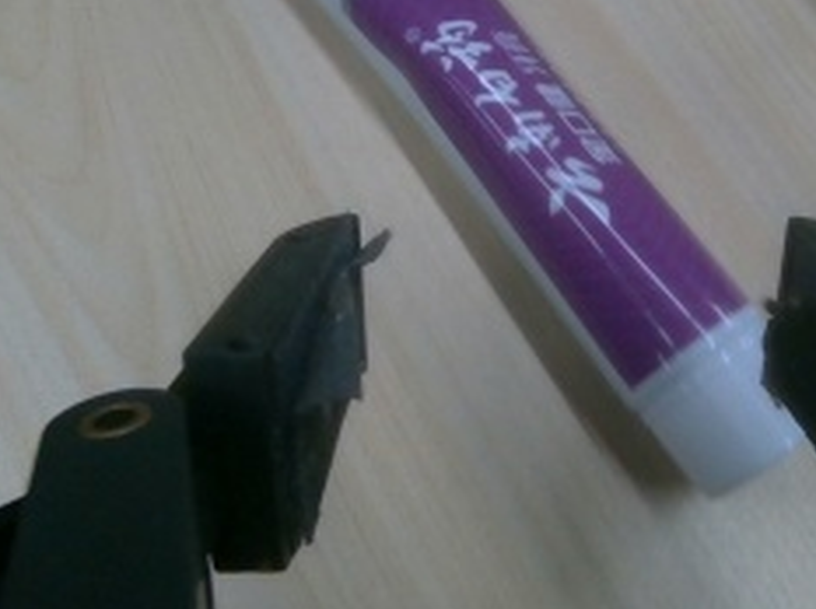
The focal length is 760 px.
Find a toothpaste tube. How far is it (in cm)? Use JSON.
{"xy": [667, 327], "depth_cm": 12.9}
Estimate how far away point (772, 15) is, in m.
0.195
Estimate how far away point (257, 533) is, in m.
0.069
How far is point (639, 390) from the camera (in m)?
0.134
